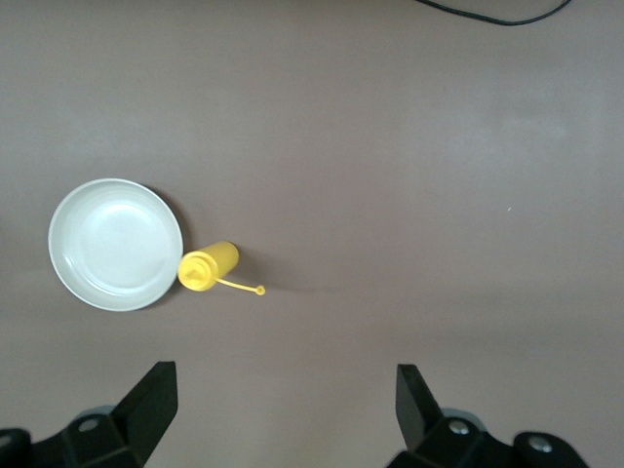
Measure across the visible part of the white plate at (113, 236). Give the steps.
Real size ≈ 19.6 cm
Edges: (98, 306), (131, 182)
Size in the image = √((131 − 98)² + (306 − 182)²) = 128 px
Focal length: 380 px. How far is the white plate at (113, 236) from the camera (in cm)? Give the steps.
Depth = focal length × real size ÷ size in the image = 380 × 19.6 ÷ 128 = 58.2 cm
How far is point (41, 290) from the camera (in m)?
0.586
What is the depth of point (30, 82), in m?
0.556
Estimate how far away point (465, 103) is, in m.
0.566
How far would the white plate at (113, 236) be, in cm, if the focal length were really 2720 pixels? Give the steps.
Depth = focal length × real size ÷ size in the image = 2720 × 19.6 ÷ 128 = 416.5 cm
